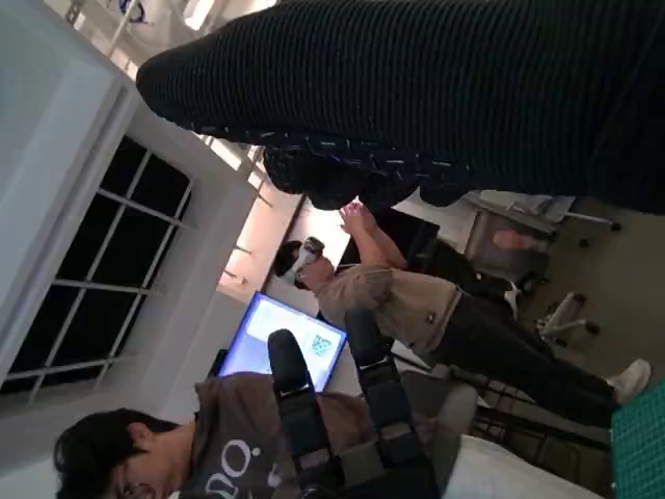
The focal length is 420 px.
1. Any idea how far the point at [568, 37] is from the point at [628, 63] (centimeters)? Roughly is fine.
1
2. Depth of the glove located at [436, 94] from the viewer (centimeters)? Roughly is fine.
7
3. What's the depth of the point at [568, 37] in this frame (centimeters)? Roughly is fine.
6
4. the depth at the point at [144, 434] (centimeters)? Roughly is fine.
74
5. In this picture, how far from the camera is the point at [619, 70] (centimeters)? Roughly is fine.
6
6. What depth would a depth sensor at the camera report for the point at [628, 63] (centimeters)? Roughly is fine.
6
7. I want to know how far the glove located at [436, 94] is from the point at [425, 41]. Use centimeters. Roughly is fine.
1
